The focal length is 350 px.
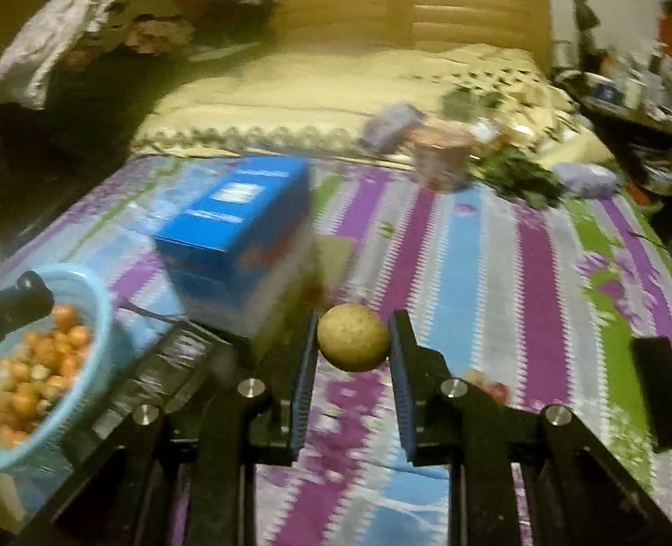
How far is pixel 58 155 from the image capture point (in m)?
1.006

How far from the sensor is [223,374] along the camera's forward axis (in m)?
0.295

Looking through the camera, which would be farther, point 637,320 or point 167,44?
point 167,44

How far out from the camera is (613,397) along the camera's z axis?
0.925 feet

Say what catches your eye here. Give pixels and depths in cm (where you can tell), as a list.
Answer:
- black phone [663,399]
- tan round fruit [354,337]: 11.3 cm
- pink cup [439,158]: 59.7 cm

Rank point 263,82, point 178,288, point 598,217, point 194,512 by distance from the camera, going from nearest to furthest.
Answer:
point 194,512 → point 178,288 → point 598,217 → point 263,82

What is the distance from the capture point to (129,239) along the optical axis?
0.610 m

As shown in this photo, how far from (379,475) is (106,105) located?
1.485m

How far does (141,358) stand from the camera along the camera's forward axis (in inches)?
11.14

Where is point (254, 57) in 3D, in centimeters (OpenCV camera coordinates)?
(-42.3, -106.8, 147.2)

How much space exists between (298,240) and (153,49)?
4.630 feet

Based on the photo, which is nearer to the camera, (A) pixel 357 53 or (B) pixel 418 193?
(B) pixel 418 193

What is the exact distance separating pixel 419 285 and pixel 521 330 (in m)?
0.152

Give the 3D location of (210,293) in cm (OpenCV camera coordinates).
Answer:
(-10.8, 1.9, 28.5)

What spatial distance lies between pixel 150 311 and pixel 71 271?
0.138 m

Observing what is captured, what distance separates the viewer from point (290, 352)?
4.02 inches

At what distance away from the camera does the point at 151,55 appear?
1148mm

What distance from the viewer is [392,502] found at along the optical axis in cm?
26.3
